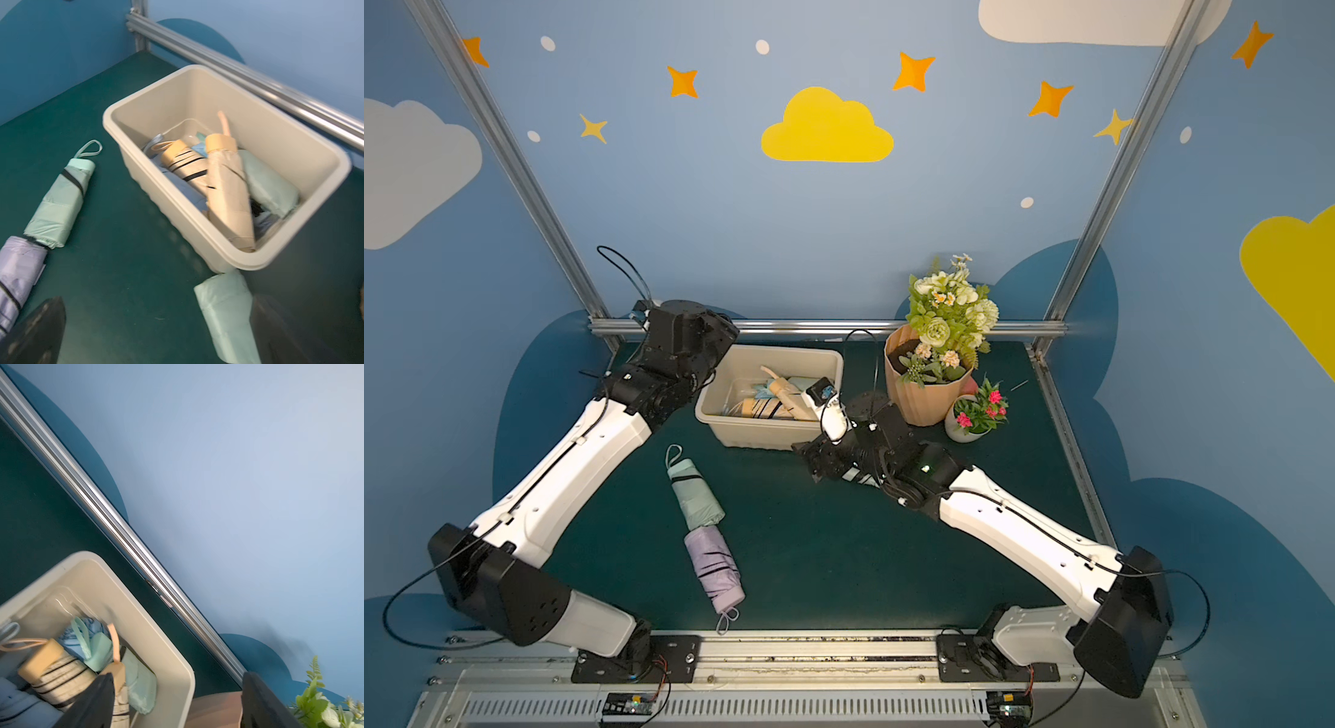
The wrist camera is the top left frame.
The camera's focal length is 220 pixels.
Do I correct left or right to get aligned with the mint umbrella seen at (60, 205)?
Confirmed: left.
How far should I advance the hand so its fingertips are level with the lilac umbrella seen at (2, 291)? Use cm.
Something like 15.3 cm.
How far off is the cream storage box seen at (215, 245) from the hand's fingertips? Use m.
Looks like 0.160 m.
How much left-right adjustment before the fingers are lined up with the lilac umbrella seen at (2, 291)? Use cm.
About 21.5 cm left, I think.
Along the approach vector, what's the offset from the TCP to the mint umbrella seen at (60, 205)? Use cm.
About 27.0 cm.
